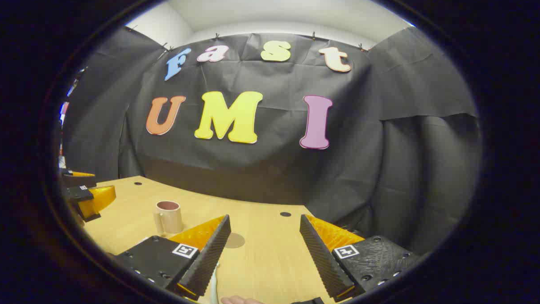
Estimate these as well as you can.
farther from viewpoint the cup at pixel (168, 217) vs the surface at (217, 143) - the surface at (217, 143)
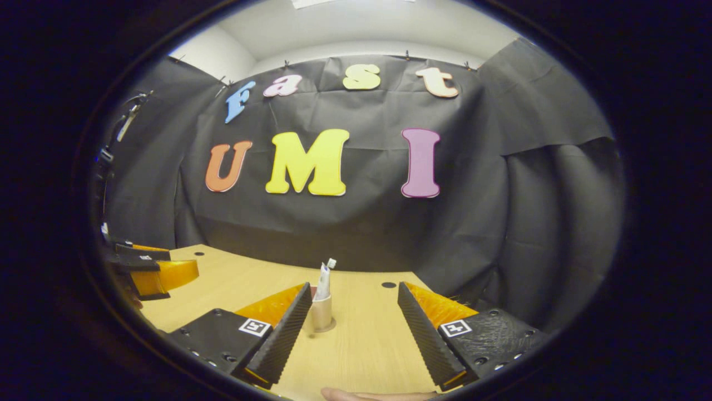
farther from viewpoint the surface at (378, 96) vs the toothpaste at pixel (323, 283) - the surface at (378, 96)
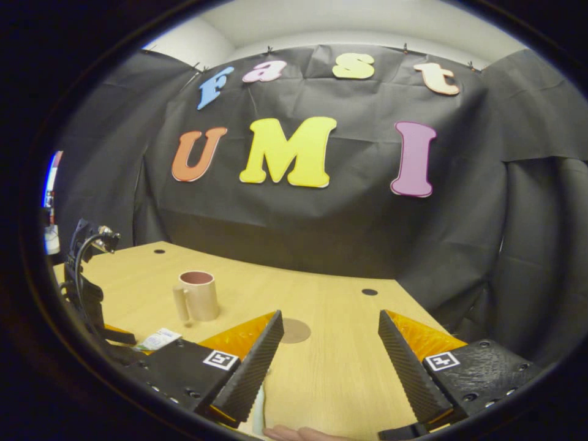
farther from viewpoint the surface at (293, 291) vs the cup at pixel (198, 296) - the surface at (293, 291)
